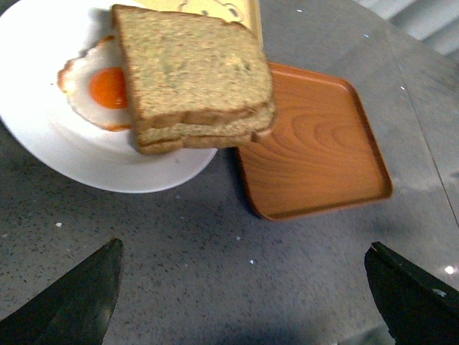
The sideways correction needed to align the end effector with the plate at (27, 114) is 15.5 cm left.
The fried egg at (96, 91) is located 22.1 cm from the end effector's fingertips.
For the fingertips to be even with the plate at (27, 114), the arm must advance 15.1 cm.
